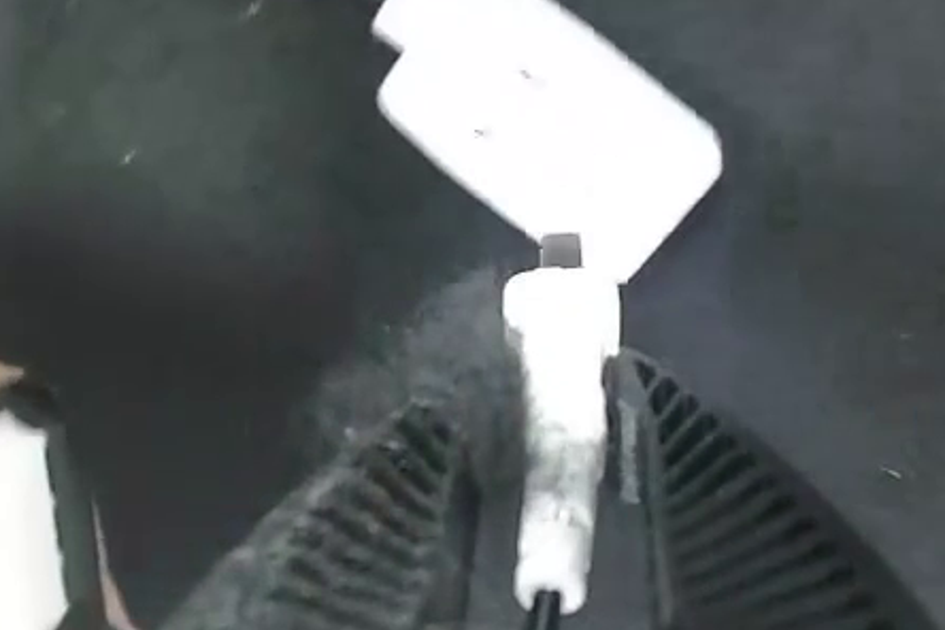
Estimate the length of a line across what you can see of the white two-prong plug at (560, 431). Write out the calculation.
True span ≈ 4.1 cm
Edge pixels: (560, 269), (560, 597)
Span in pixels = 597 - 269 = 328 px
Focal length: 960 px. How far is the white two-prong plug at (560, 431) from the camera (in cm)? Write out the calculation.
Distance from the camera = focal length * true span / span in pixels = 960 * 4.1 / 328 = 12.0 cm
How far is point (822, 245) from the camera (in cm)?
17.2
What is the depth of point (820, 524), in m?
0.09
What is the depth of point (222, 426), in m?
0.19
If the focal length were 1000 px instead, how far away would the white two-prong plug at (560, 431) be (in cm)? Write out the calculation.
Distance from the camera = focal length * true span / span in pixels = 1000 * 4.1 / 328 = 12.5 cm
